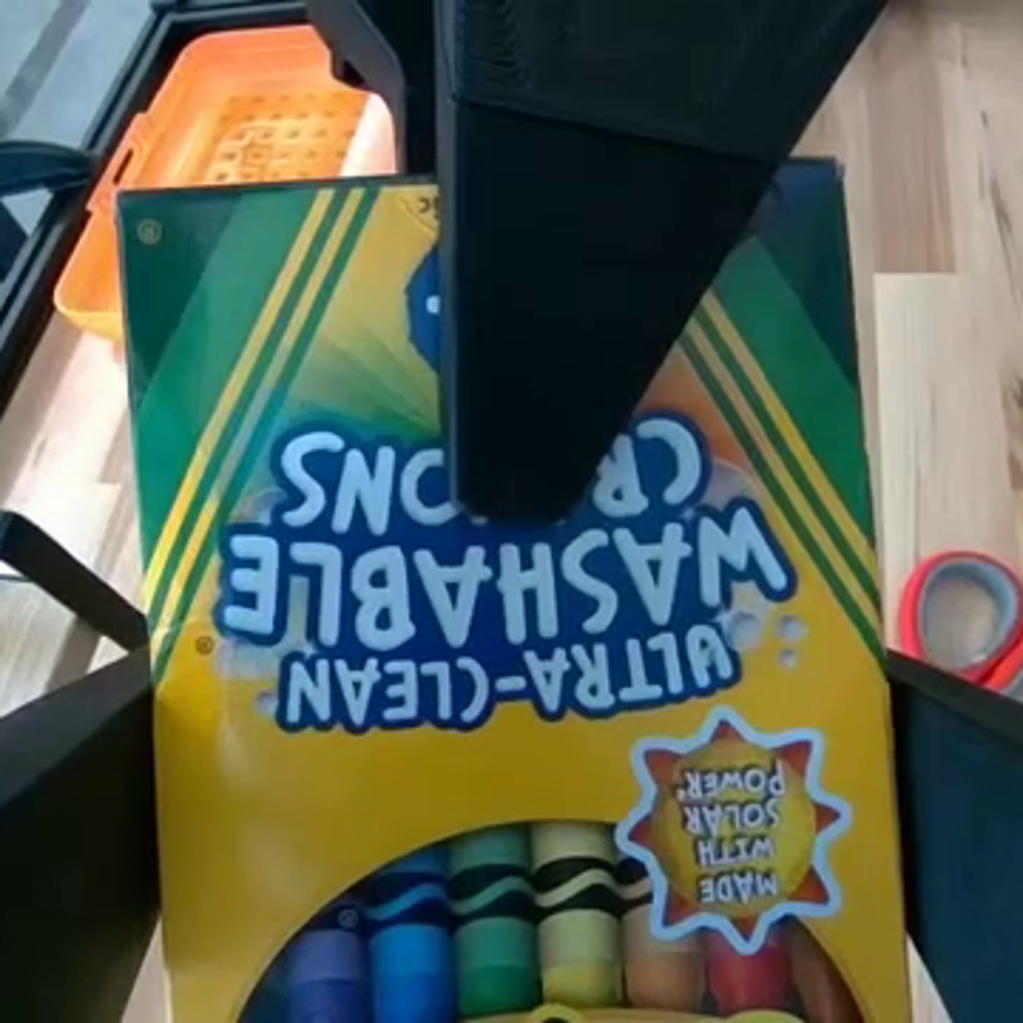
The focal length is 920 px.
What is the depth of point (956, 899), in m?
0.083
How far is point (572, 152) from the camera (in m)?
0.072
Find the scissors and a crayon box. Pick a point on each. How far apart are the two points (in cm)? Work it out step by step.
Scissors: at (1004, 663), depth ≈ 29.7 cm
Crayon box: at (524, 782), depth ≈ 8.5 cm
Gap in the image plane ≈ 17.4 cm
Depth gap = 29.7 − 8.5 = 21.2 cm
Total distance = √(gap in the image plane² + depth gap²) = √(17.4² + 21.2²) = 27.4 cm
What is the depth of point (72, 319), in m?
0.466
